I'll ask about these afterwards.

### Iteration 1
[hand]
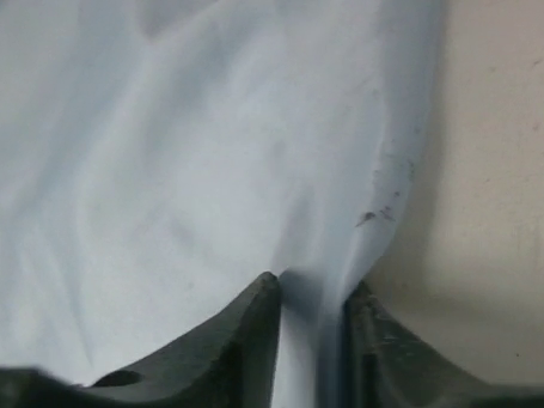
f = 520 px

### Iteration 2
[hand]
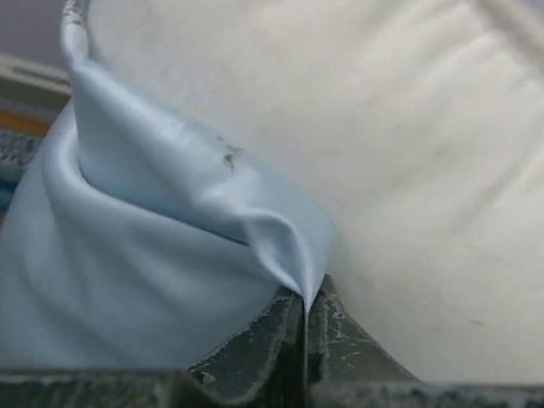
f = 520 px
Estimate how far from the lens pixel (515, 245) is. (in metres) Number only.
0.128
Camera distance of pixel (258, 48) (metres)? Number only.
0.145
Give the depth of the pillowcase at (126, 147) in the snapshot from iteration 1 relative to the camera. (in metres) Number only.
0.160
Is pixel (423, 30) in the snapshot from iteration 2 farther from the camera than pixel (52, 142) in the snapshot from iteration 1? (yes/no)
no
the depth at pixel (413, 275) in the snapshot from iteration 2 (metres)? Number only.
0.130
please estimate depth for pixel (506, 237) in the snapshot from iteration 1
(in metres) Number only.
0.122
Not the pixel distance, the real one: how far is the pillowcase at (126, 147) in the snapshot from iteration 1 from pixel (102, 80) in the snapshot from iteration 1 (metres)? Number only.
0.024
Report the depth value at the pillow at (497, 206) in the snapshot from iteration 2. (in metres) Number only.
0.131
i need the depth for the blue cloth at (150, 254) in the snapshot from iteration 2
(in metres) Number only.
0.135
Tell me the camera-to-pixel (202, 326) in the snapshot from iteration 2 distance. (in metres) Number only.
0.136
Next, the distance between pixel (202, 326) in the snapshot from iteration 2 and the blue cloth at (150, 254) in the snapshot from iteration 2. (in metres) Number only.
0.023
